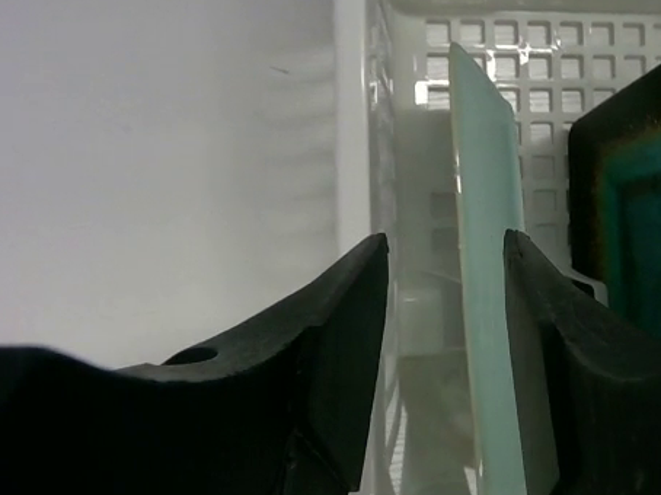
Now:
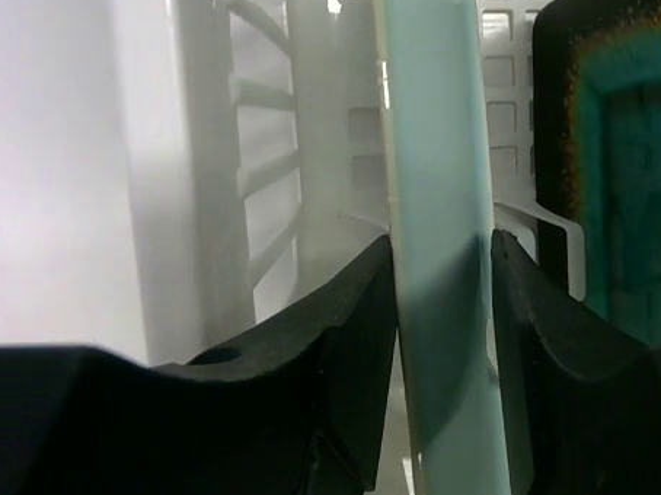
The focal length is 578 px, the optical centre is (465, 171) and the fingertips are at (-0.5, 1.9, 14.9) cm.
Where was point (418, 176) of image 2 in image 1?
[478, 233]
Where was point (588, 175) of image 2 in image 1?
[610, 246]
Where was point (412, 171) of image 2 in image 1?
[474, 229]
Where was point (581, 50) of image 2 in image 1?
[602, 152]
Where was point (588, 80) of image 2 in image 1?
[608, 174]
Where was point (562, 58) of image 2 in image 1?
[589, 158]
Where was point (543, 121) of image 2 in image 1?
[576, 204]
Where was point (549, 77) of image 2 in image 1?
[581, 172]
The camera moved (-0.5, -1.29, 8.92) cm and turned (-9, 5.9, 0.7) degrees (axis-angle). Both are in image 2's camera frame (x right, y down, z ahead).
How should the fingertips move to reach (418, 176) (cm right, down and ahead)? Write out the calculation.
Same point in image 1: (478, 233)
Lens distortion: small
Without the rotation = (478, 233) rotated by (9, -5.9, -0.7) degrees = (419, 142)
Disparity in y = 142 - 176 = -34 px
Pixels from centre = 142 - 171 = -29 px
Depth = (focal length * move down - pixels from centre * move ahead) / disparity = (578 * (-1.29) - (-29) * 8.92) / (-34) = (-745.62 - (-258.68)) / (-34) = -486.94 / (-34) = 14.3 cm
Right of the camera = (x - centre x) * depth / focal length = (418 - 465) * 14.3 / 578 = -1.2 cm
Down from the camera = (y - centre y) * depth / focal length = (176 - 171) * 14.3 / 578 = 0.1 cm
From the fingertips = (right, down, depth) - fingertips = (-1.2, 0.1, 14.3) - (-0.5, 1.9, 14.9) = (-0.7, -1.8, -0.6) cm
Would the fingertips close on that exact spot? maybe
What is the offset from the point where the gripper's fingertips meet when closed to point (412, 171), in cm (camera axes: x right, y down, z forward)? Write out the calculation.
Same point in image 1: (474, 229)
Lens distortion: small
Without the rotation = (474, 229) rotated by (9, -5.9, -0.7) degrees = (414, 138)
Disparity in y = 138 - 171 = -33 px
Pixels from centre = 138 - 171 = -33 px
Depth = (focal length * move down - pixels from centre * move ahead) / disparity = (578 * (-1.29) - (-33) * 8.92) / (-33) = (-745.62 - (-294.36)) / (-33) = -451.26 / (-33) = 13.7 cm
Right of the camera = (x - centre x) * depth / focal length = (412 - 465) * 13.7 / 578 = -1.3 cm
Down from the camera = (y - centre y) * depth / focal length = (171 - 171) * 13.7 / 578 = 0.0 cm
From the fingertips = (right, down, depth) - fingertips = (-1.3, 0.0, 13.7) - (-0.5, 1.9, 14.9) = (-0.8, -1.9, -1.2) cm
Would the fingertips close on that exact spot? no
